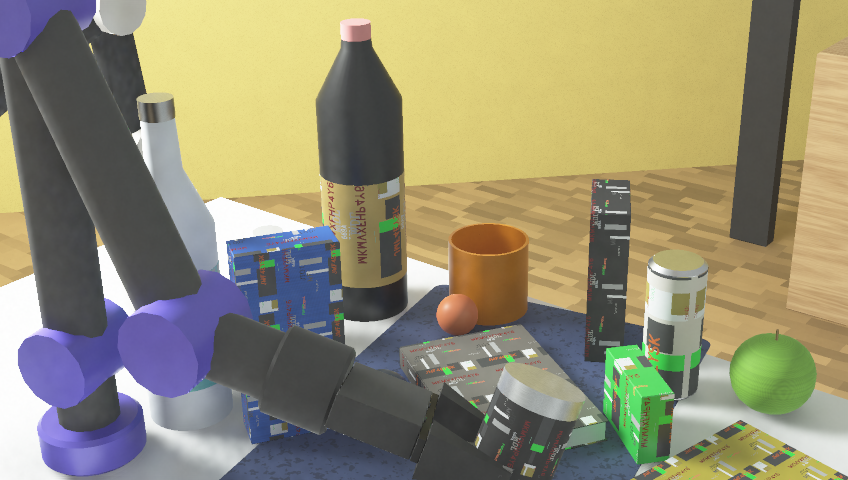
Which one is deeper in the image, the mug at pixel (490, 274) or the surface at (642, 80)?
the surface at (642, 80)
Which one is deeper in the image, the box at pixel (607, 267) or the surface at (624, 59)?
the surface at (624, 59)
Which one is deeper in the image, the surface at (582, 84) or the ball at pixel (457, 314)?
the surface at (582, 84)
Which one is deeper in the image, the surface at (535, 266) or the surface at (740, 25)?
the surface at (740, 25)
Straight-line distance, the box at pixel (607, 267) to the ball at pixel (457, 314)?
about 0.17 metres
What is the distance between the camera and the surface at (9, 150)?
about 3.27 metres
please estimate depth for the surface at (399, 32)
about 3.27 metres
